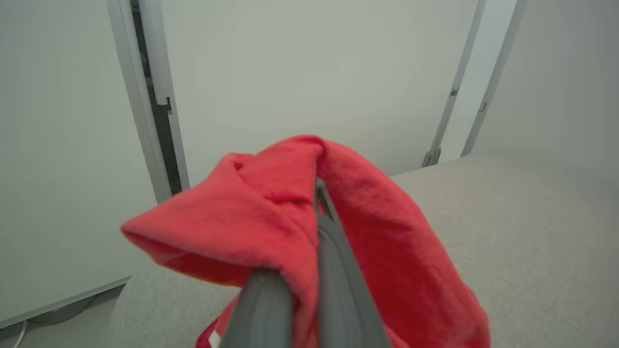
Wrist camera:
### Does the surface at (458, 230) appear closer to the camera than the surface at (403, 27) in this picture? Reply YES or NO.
YES.

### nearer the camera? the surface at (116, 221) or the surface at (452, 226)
The surface at (452, 226).

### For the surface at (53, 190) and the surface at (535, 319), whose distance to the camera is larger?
The surface at (53, 190).

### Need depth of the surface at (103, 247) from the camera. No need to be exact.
50 cm.

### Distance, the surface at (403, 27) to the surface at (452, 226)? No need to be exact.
56 cm.

